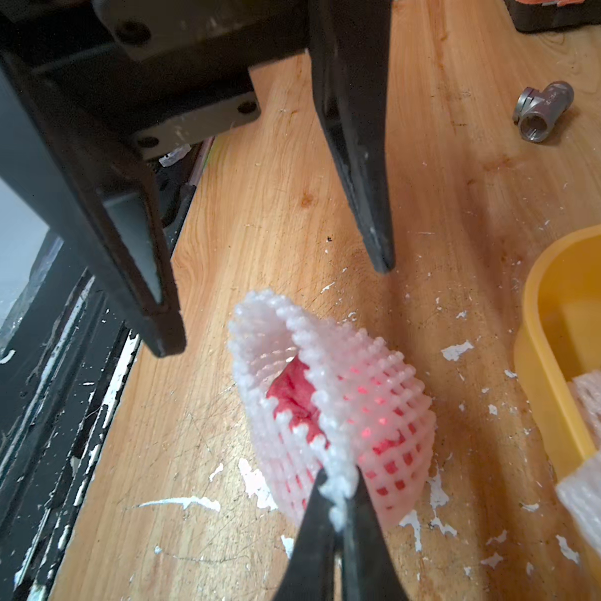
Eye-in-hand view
**Question:** how should u move the fingers to reach the small metal fitting (side, height, depth)
(in metres)
**Answer:** 0.162 to the right, 0.092 up, 0.247 forward

